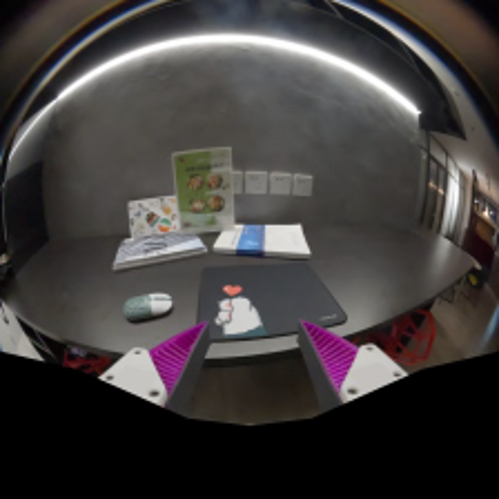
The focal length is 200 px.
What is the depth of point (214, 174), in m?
0.644
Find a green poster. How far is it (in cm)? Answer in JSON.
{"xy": [203, 177], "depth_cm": 64.1}
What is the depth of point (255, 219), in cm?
81.5
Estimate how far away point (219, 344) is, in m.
0.292
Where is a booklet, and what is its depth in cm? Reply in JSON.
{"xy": [286, 241], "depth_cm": 63.7}
